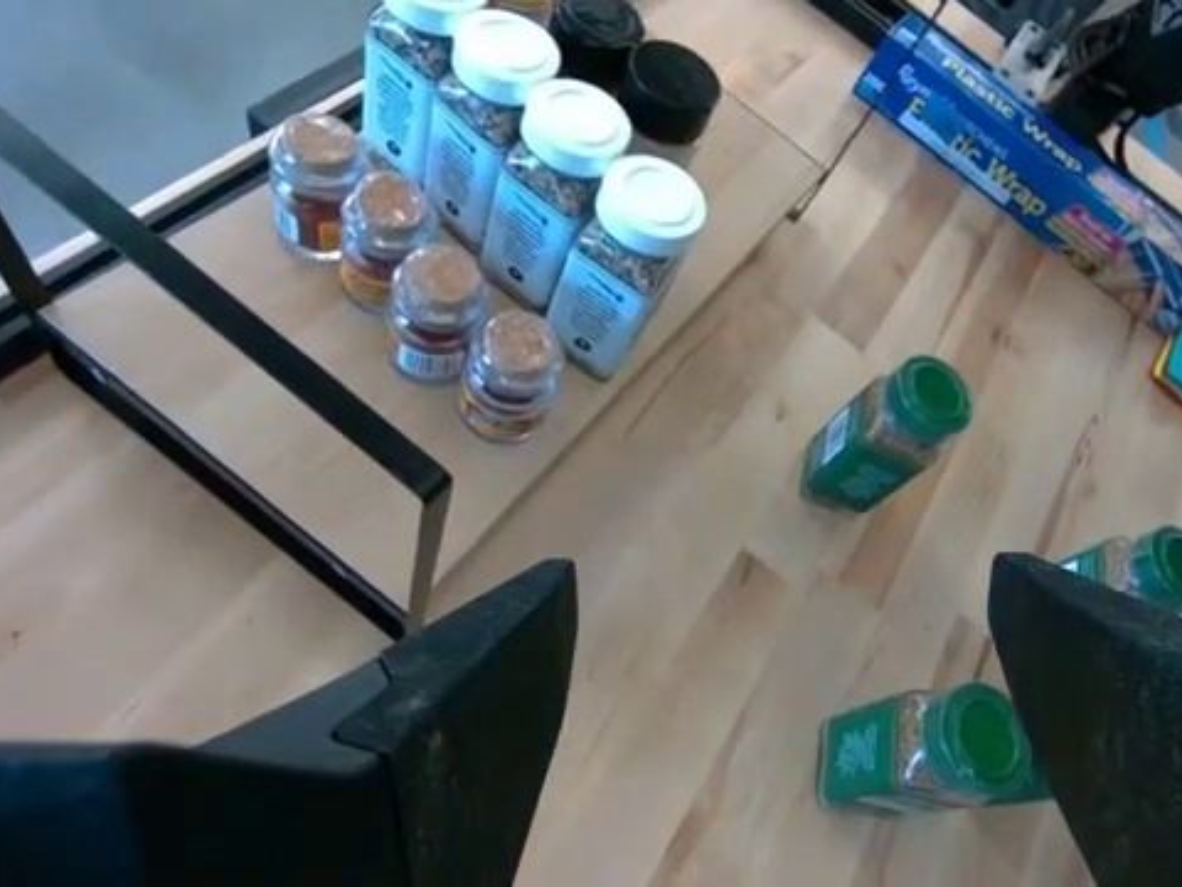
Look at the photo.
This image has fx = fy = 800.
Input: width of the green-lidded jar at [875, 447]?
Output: 5.2 centimeters
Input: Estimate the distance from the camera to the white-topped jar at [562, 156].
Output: 32.6 centimeters
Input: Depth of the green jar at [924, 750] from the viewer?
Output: 32.6 centimeters
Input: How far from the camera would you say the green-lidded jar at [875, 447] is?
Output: 41.8 centimeters
